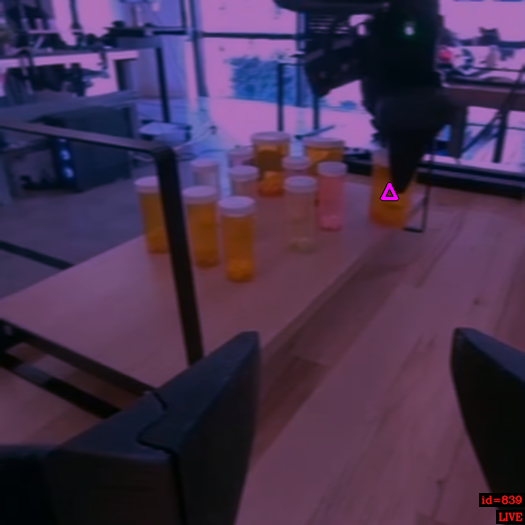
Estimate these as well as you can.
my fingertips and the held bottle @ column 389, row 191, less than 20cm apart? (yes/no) No
